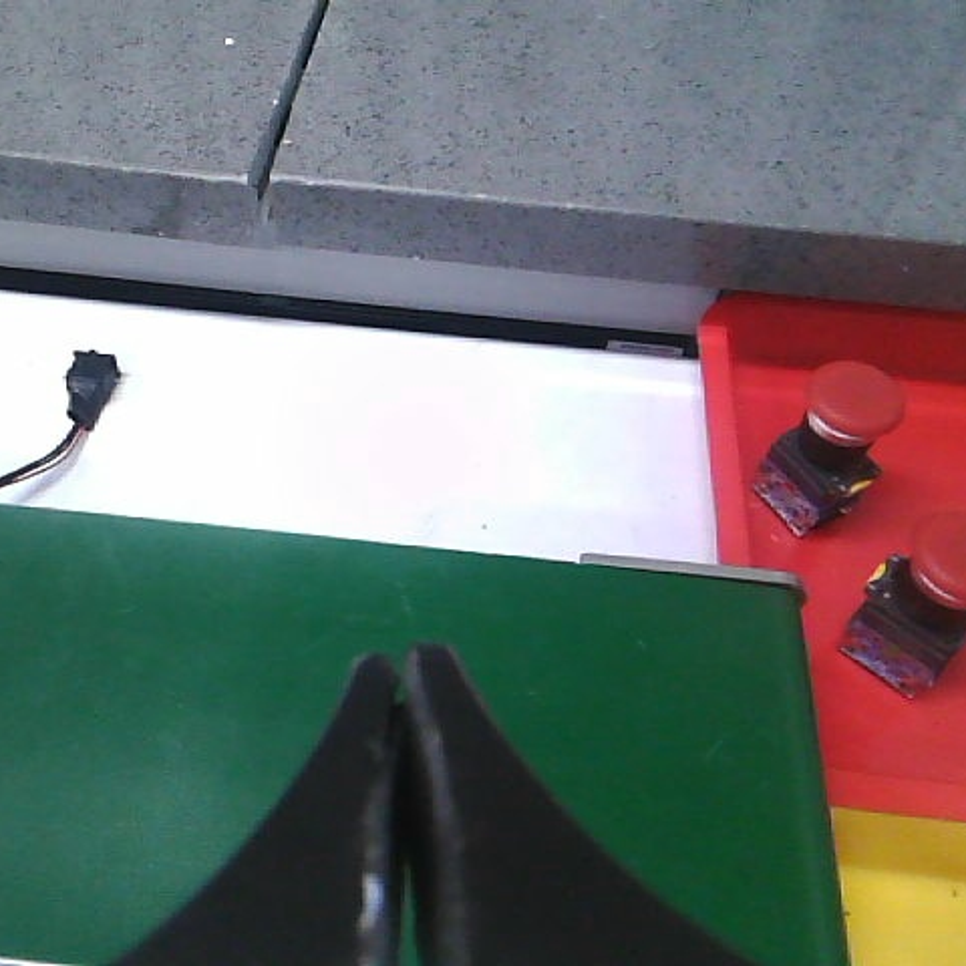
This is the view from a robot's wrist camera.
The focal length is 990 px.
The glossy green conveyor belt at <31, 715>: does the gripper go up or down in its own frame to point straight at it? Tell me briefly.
The gripper should go down.
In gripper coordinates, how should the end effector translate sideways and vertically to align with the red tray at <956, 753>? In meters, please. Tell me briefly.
It's 0.210 m to the right and 0.168 m down.
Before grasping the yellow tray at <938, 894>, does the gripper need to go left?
no
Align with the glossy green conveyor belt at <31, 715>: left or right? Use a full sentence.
To center on the glossy green conveyor belt at <31, 715>, the arm must translate left.
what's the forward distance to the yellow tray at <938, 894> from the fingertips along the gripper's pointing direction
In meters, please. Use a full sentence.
In the gripper's forward direction, the gap from the tips to the yellow tray at <938, 894> measures 0.180 m.
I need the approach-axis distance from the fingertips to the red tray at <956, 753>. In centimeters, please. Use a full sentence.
In the gripper's forward direction, the gap from the tips to the red tray at <956, 753> measures 22.3 cm.
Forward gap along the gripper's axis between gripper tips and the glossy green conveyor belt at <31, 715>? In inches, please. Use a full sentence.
The remaining forward travel before the fingers are even with the glossy green conveyor belt at <31, 715> is 6.7 in.
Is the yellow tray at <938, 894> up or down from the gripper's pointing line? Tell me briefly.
Move down.
